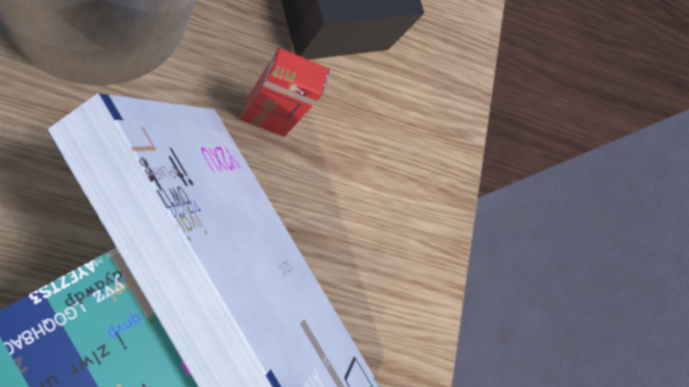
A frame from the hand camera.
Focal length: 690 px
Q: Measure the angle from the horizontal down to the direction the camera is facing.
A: 64 deg.
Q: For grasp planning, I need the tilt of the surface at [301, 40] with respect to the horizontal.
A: 90 deg.
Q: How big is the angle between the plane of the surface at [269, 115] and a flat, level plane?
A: 90 deg.
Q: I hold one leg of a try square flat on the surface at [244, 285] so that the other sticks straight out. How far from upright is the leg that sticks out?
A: 55 deg.
